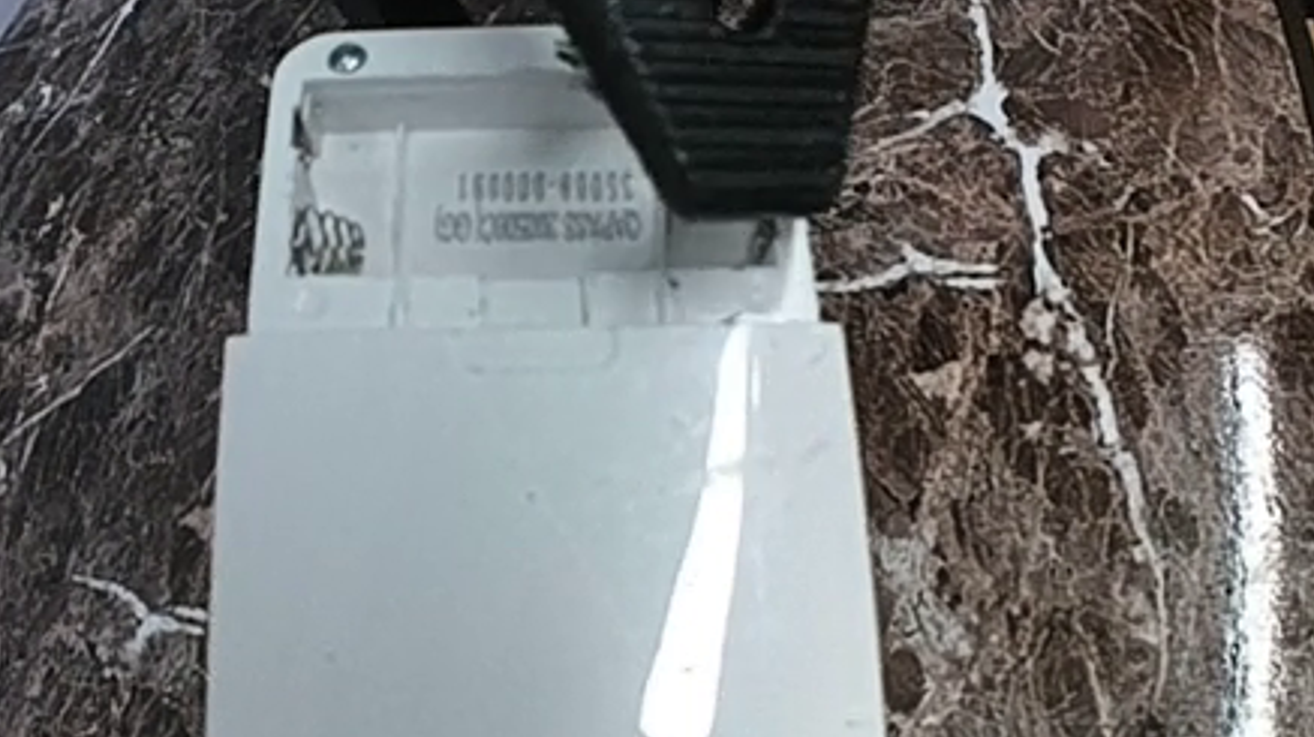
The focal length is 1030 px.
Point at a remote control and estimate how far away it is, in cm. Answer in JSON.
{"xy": [539, 612], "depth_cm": 7.7}
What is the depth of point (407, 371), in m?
0.09
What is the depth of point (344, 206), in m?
0.10
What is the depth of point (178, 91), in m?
0.49
